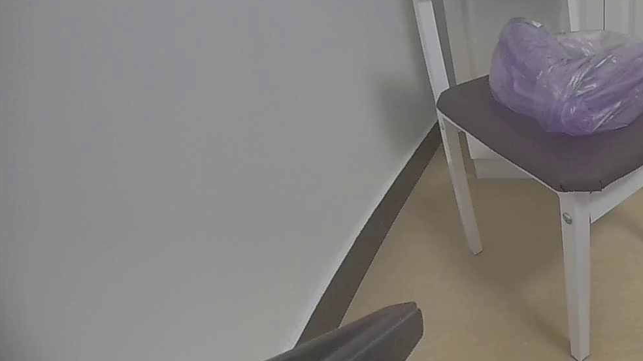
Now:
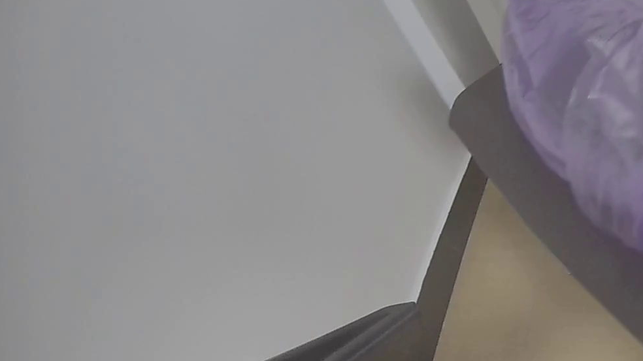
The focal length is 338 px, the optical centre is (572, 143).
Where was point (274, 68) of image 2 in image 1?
[305, 35]
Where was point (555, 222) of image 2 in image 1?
[502, 137]
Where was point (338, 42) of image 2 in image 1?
[347, 35]
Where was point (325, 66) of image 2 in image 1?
[335, 49]
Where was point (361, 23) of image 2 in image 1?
[364, 28]
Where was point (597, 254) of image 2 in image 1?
[520, 145]
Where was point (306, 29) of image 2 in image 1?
[331, 17]
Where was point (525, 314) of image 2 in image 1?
[433, 279]
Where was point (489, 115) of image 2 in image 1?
[468, 100]
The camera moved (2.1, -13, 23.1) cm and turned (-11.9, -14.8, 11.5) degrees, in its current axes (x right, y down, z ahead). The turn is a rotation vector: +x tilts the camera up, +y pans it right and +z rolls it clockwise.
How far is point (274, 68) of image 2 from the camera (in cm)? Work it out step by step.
In image 1: (305, 35)
Lens distortion: too large to triangulate
Depth ~ 40.2 cm
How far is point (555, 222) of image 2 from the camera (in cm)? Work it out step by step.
In image 1: (502, 137)
Lens distortion: small
Corrected for the turn = (502, 137) rotated by (11.9, 14.8, -11.5) degrees = (583, 72)
Shift in y = 72 - 222 = -150 px
Pixels from centre = 72 - 143 = -71 px
Depth = (focal length * move down - pixels from centre * move ahead) / shift = (338 * (-13) - (-71) * 23.1) / (-150) = (-4394 - (-1640.1)) / (-150) = -2753.9 / (-150) = 18.4 cm
